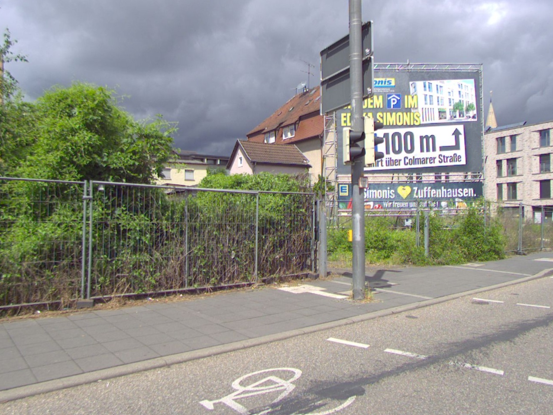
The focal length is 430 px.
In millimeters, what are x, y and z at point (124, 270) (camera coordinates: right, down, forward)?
(-2589, 1037, 7150)

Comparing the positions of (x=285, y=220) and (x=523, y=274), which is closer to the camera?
(x=285, y=220)

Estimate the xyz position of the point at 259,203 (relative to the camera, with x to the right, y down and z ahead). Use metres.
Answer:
(-0.42, -0.09, 10.01)

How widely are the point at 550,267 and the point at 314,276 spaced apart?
703 centimetres

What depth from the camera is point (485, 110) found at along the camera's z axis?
59.6 ft

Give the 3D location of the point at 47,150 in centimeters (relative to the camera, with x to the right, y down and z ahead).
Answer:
(-413, -99, 753)

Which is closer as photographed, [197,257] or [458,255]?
[197,257]

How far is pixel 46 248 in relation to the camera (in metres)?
6.38

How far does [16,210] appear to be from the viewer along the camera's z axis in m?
7.34

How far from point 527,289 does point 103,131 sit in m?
9.14

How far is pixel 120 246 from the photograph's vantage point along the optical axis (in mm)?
7356

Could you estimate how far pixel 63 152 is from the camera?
7.17m

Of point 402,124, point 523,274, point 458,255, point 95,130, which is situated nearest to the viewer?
point 95,130

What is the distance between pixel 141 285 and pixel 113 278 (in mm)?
485

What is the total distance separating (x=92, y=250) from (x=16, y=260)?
46.1 inches

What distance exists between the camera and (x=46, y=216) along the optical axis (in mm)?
7118

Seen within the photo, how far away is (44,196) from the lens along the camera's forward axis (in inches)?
292

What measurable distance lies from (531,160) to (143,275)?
66619 mm

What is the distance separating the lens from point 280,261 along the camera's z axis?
31.4 feet

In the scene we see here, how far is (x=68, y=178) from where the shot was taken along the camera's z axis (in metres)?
6.94

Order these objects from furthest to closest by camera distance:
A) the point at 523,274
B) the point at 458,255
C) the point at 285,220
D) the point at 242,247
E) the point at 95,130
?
the point at 458,255
the point at 523,274
the point at 285,220
the point at 242,247
the point at 95,130

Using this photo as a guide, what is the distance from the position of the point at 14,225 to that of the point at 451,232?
13.3 meters

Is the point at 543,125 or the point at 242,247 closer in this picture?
the point at 242,247
